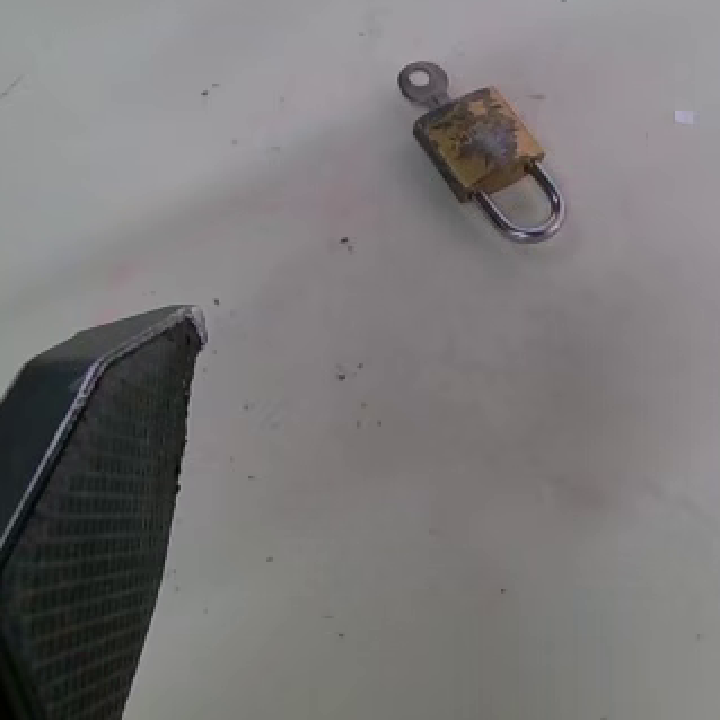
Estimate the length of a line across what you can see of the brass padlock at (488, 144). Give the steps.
Real span ≈ 2.3 cm
Edges: (443, 177), (520, 122)
Span in pixels = sqrt((520 - 443)^2 + (177 - 122)^2) = 95 px
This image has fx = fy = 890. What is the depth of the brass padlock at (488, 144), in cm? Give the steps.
Distance = focal length * real span / span in pixels = 890 * 2.3 / 95 = 21.5 cm
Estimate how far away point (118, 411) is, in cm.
7.7
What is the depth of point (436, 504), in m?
0.169
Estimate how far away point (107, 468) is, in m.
0.073
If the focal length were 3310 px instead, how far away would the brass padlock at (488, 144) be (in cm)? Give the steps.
Distance = focal length * real span / span in pixels = 3310 * 2.3 / 95 = 80.1 cm
